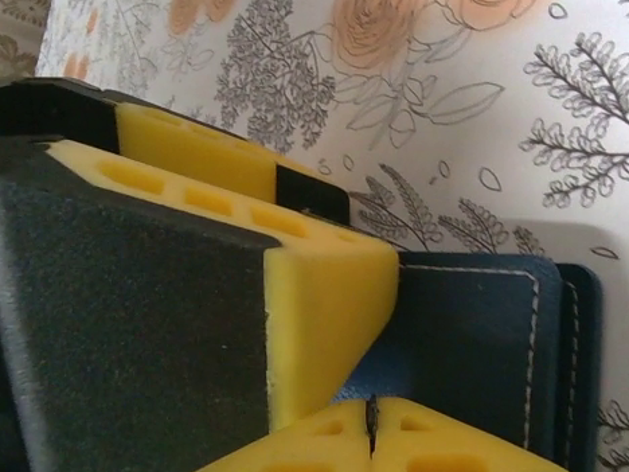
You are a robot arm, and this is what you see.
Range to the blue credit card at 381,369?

11 centimetres

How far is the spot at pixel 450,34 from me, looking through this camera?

12 centimetres

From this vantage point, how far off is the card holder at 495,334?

9 centimetres

